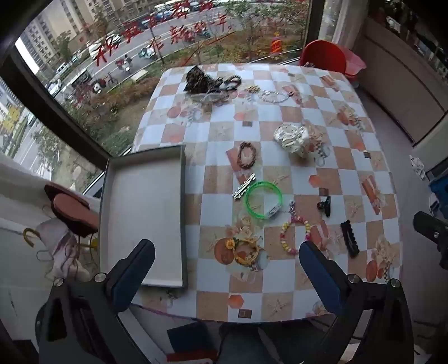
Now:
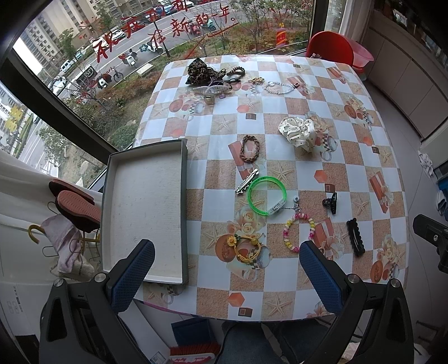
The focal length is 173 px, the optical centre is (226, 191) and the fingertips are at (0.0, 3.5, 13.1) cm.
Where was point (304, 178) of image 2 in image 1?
[299, 183]
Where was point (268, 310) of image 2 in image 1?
[268, 311]
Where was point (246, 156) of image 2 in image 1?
[243, 162]
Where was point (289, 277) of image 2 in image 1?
[287, 278]
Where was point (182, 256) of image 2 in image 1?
[182, 259]
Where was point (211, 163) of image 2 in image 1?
[209, 169]
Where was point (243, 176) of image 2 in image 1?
[240, 182]
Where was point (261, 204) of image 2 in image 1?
[258, 208]
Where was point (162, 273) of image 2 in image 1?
[161, 276]
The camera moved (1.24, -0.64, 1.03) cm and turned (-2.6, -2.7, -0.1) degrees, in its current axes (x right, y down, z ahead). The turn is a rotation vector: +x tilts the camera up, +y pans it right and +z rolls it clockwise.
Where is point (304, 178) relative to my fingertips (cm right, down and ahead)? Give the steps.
Match in image 1: (299, 183)
Lens distortion: small
Without the rotation = (299, 183) rotated by (2.6, 2.7, 0.1) degrees = (309, 175)
Parallax in x = 309 - 304 = 5 px, too small to triangulate
Depth by eye: about 33.4 cm
Right of the camera: about 16.2 cm
Down from the camera: about -2.6 cm
From the fingertips = (right, down, depth) - fingertips = (16.2, -2.6, 33.4) - (0.0, 3.5, 13.1) = (16.2, -6.1, 20.3) cm
Between the fingers? no
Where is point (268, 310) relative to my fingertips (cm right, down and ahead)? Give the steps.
Match in image 1: (268, 311)
Lens distortion: too large to triangulate
Depth by eye: about 26.7 cm
Right of the camera: about 8.1 cm
Down from the camera: about 22.7 cm
From the fingertips = (right, down, depth) - fingertips = (8.1, 22.7, 26.7) - (0.0, 3.5, 13.1) = (8.1, 19.2, 13.6) cm
Between the fingers? no
